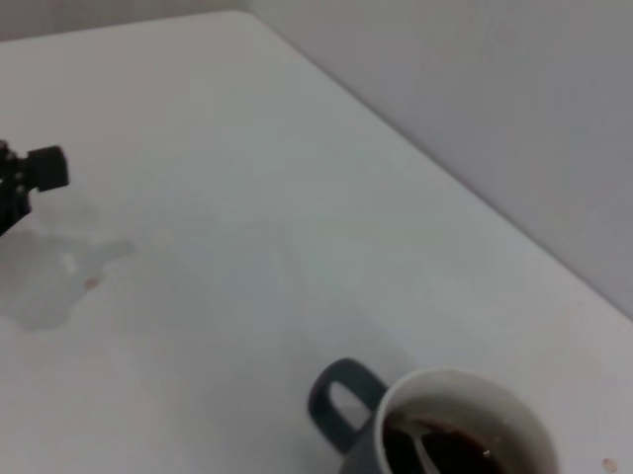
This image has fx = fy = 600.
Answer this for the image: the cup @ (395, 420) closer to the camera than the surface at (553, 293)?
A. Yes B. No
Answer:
A. Yes
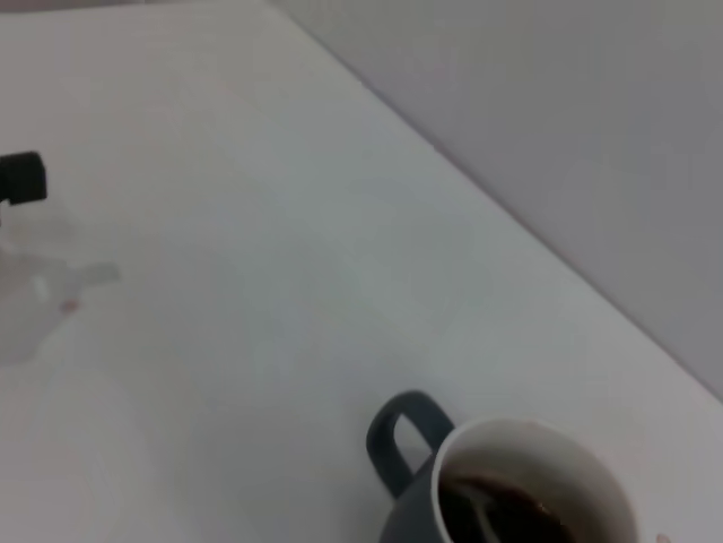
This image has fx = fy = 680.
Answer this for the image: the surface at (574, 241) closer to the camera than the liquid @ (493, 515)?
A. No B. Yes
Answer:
A. No
